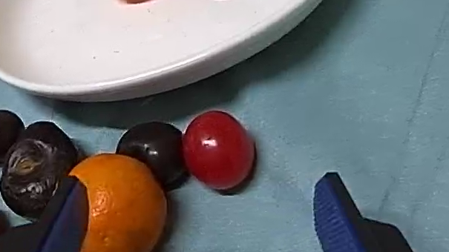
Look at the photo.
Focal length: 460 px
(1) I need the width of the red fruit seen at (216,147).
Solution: 1.2 in
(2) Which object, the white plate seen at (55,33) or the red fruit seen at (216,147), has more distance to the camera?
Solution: the white plate
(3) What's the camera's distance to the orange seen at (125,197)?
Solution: 6.1 in
